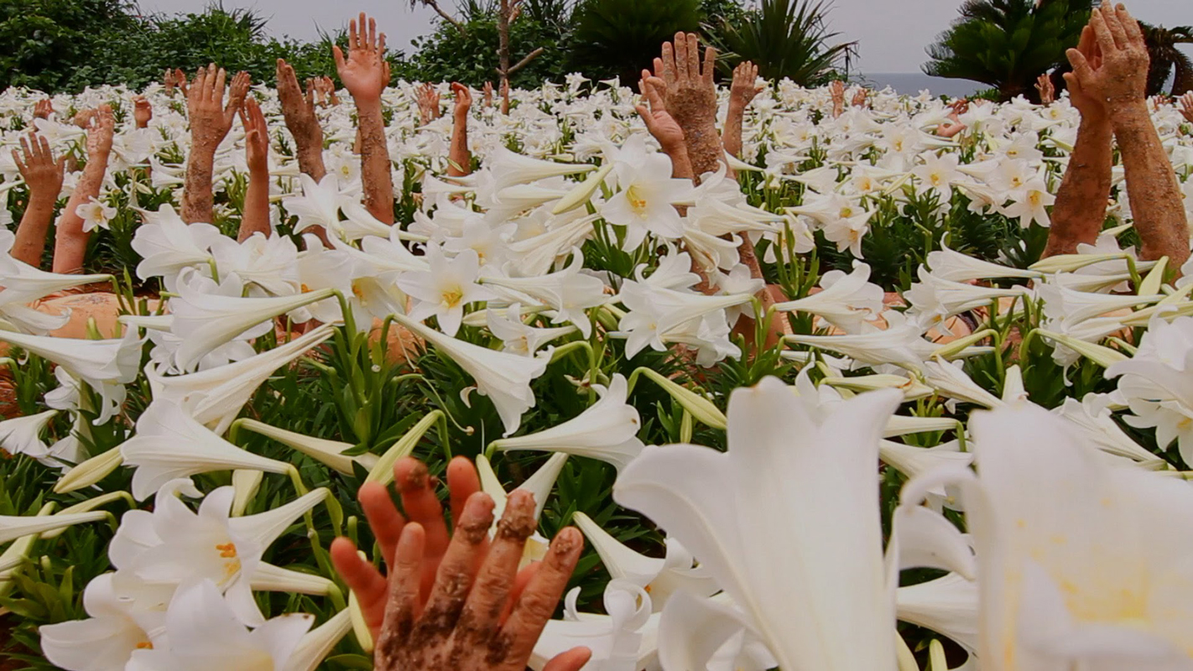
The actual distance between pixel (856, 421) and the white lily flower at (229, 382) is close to 537 millimetres.
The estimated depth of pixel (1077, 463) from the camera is 491 millimetres.
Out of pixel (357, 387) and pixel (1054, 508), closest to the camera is pixel (1054, 508).
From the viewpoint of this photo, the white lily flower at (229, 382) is 874 millimetres away.
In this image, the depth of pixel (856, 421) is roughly 527 millimetres.
